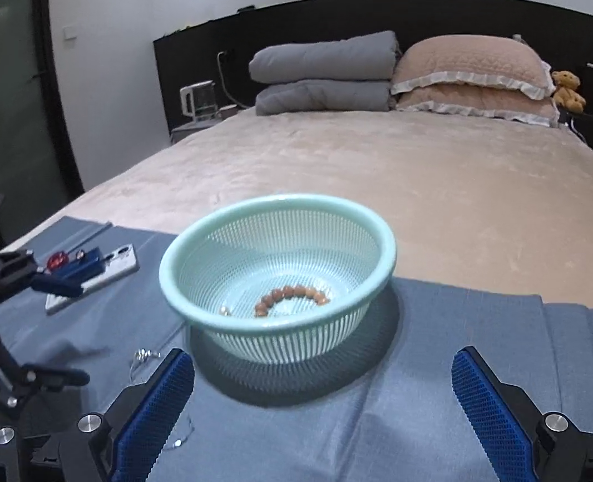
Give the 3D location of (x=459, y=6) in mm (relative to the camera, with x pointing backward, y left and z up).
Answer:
(-1191, -731, 1109)

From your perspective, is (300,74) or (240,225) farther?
(300,74)

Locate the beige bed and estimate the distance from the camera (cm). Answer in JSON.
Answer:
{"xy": [430, 166], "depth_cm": 63.6}

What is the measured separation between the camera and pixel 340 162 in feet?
2.295

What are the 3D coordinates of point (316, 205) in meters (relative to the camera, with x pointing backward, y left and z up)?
(-0.365, -0.021, 0.038)

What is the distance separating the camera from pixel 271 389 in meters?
0.252

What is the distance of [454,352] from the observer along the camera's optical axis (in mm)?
249

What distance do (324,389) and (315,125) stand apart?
963 mm

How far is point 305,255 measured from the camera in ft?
1.269

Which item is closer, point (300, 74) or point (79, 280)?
point (79, 280)

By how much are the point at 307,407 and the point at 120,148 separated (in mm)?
2128

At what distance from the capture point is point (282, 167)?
704 mm

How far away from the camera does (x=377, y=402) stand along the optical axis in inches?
8.89

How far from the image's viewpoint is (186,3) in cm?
174.6

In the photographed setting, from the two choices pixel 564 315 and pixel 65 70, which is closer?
pixel 564 315

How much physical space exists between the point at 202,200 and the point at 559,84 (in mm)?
1581

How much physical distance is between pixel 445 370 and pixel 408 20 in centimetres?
164.1

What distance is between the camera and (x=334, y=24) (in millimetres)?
1482
